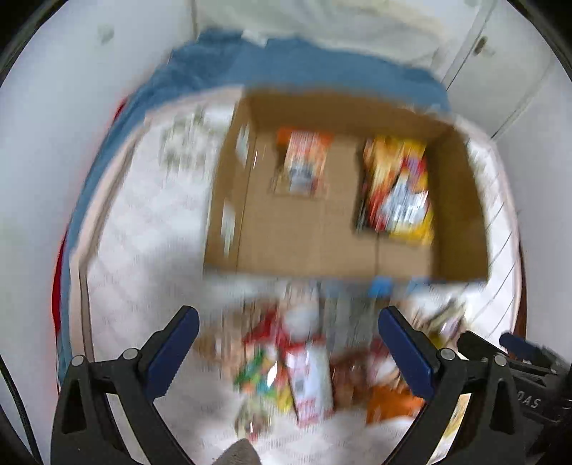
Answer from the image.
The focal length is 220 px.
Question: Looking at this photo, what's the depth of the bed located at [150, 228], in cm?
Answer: 27.9

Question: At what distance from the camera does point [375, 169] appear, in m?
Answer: 0.303

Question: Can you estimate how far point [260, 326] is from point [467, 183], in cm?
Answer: 36.3

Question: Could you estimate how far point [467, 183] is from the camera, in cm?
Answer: 23.7

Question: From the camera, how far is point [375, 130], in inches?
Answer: 12.1

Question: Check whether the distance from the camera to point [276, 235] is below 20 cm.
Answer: nope

